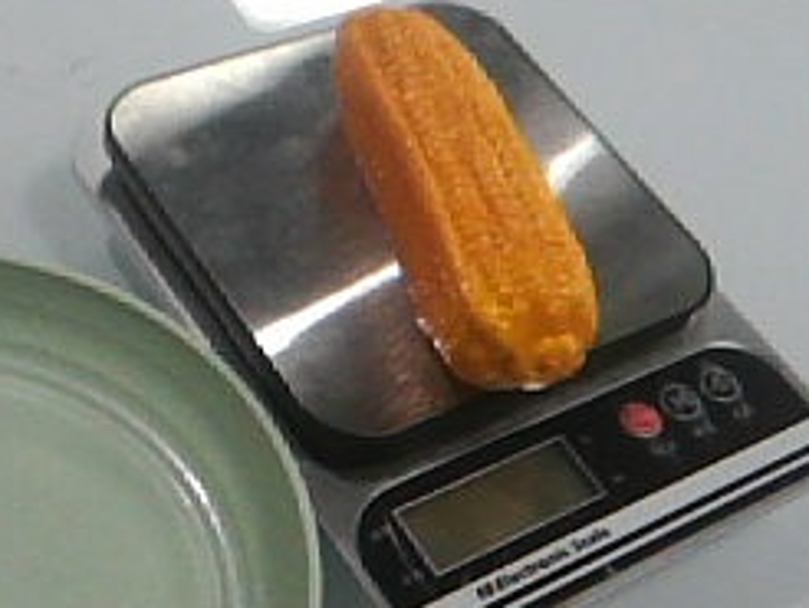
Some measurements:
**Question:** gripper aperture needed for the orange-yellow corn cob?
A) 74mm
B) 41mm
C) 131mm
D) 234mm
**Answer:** B

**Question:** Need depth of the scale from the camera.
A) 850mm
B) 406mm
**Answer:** B

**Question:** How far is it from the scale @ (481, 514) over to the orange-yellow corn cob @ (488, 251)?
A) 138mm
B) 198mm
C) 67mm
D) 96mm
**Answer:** C

